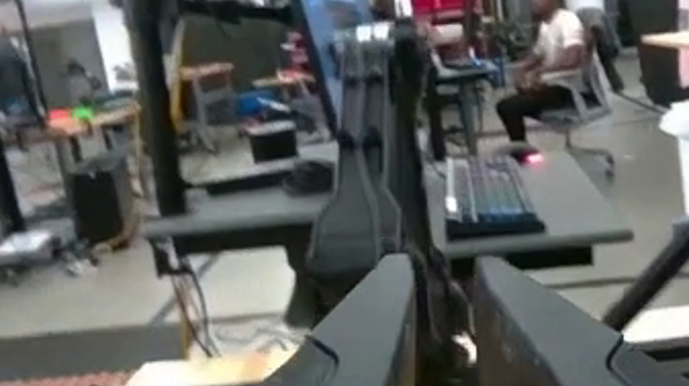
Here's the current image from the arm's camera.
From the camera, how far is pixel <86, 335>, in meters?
3.173
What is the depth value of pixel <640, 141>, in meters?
4.718
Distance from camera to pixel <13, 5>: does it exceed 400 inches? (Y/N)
N
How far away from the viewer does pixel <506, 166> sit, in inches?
52.7
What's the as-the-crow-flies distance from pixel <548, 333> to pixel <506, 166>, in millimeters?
1302
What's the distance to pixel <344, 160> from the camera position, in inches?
19.6
